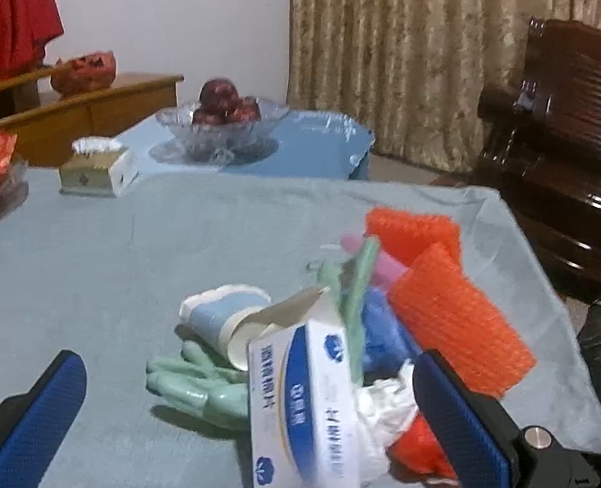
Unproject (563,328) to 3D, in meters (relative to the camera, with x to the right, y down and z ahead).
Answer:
(0.264, 0.081, 0.326)

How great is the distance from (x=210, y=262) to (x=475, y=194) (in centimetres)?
40.2

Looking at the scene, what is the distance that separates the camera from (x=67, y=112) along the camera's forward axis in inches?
44.41

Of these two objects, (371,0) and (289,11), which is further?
(289,11)

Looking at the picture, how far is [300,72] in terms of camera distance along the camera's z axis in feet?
8.379

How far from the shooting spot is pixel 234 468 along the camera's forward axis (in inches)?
9.16

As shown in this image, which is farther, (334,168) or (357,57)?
(357,57)

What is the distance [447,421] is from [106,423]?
0.257 meters

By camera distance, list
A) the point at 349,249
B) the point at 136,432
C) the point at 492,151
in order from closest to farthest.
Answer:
the point at 136,432 < the point at 349,249 < the point at 492,151

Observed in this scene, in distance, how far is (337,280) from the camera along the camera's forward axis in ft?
1.086

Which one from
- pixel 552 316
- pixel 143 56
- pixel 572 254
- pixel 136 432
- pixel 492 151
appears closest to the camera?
pixel 136 432

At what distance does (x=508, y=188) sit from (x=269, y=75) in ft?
5.803

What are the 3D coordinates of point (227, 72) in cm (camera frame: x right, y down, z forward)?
(-41.0, -101.4, 216.2)

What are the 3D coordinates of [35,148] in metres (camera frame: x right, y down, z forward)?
(-0.856, -0.318, 1.067)

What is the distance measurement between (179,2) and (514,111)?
5.443 feet

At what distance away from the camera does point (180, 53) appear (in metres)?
1.857

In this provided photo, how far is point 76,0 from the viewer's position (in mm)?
1282

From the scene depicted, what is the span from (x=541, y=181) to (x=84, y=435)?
4.680 feet

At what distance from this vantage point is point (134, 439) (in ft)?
0.798

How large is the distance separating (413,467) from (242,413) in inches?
4.63

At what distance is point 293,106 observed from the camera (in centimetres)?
268.6

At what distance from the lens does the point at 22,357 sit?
0.959ft

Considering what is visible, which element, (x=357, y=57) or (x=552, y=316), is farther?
(x=357, y=57)
